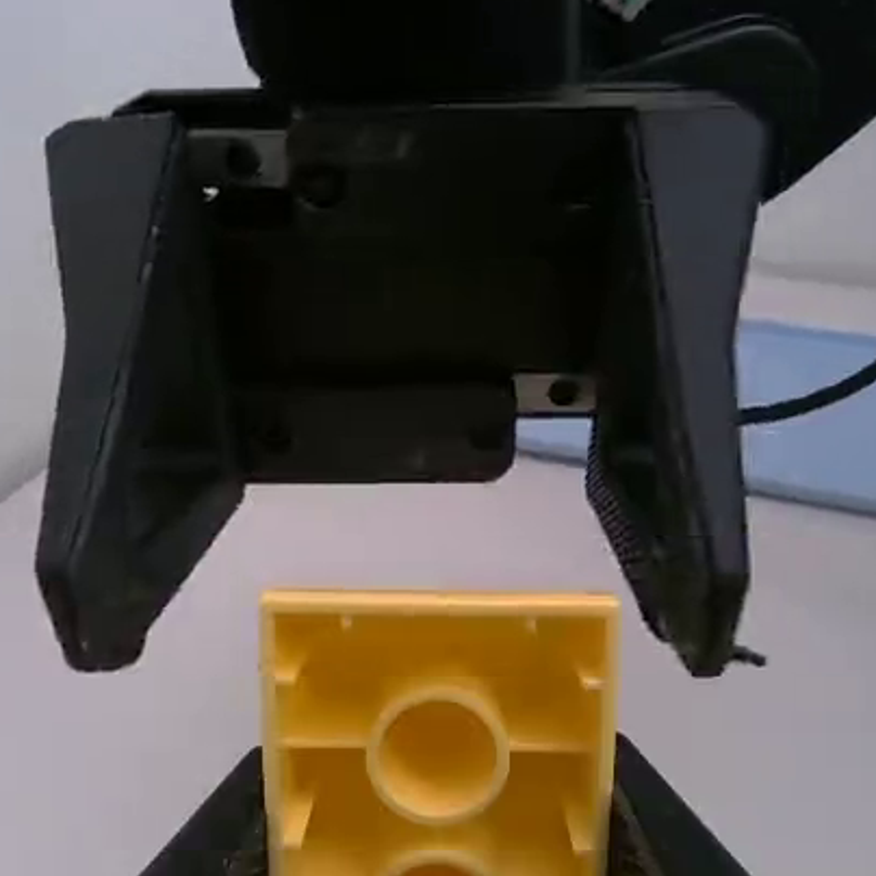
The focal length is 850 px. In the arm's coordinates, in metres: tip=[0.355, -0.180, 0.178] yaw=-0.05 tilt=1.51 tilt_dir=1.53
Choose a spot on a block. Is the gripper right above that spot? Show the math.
Block: at (441, 783)
Where the gripper would land: (437, 783)
Offset right in the image: about 0.001 m
Offset up in the image: about -0.010 m
Image right, in the arm's axes = (cos(yaw), sin(yaw)) = (cos(-0.05), sin(-0.05)) = (0.999, -0.050)
Image up, in the arm's axes = (-sin(yaw), cos(yaw)) = (0.050, 0.999)
Move = offset right * image right + offset up * image up = 0.001 * (0.999, -0.050) + (-0.010) * (0.050, 0.999) = (0.000, -0.010) m
Goal = tip + move = (0.355, -0.180) + (0.000, -0.010) = (0.355, -0.190) m
Length of the move = sqrt(0.000^2 + (-0.010)^2) = 0.010 m
Lined up (within 0.02 m)? 0.010 < 0.02, so yes
